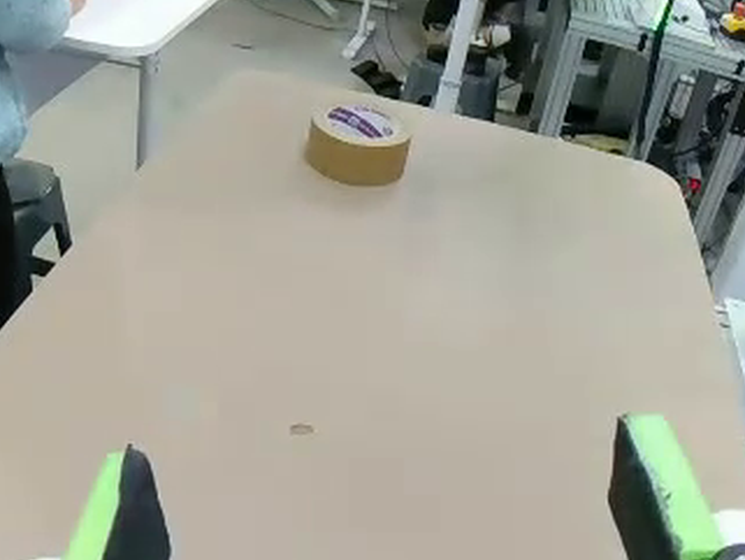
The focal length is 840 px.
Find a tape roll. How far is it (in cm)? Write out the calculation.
Pixel: (358, 145)
Edges: (308, 133), (407, 158)
Apparent size = √((407 - 308)² + (158 - 133)²) = 102 px
True size ≈ 10.7 cm
Depth = focal length × true size / apparent size = 840 × 10.7 / 102 = 88.1 cm
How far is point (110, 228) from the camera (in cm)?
74.0
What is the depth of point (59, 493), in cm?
49.2
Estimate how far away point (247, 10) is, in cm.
396.1
